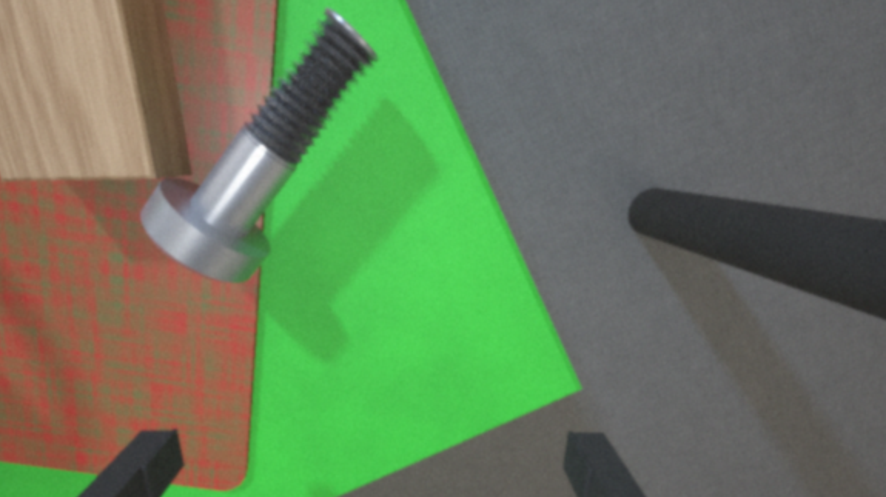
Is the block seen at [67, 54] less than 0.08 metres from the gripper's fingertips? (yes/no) No.
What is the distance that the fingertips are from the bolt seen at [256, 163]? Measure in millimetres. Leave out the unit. 75
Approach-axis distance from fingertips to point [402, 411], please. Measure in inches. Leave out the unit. 1.5
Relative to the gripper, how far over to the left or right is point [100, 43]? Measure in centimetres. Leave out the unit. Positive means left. +5.8
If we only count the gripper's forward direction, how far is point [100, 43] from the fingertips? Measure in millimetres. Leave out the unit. 16
